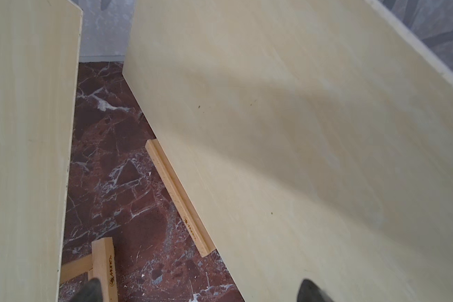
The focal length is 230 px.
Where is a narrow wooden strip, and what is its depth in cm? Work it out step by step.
Pixel: (178, 198)
Edge pixels: (149, 139), (209, 253)
Apparent span = √((209 − 149)² + (253 − 139)²) = 129 px
Real span ≈ 19.1 cm
Distance from the camera = focal length × real span ÷ apparent span = 230 × 19.1 ÷ 129 = 34.1 cm
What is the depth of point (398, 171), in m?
0.154
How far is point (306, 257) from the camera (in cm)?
22.7
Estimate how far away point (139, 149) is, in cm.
44.8
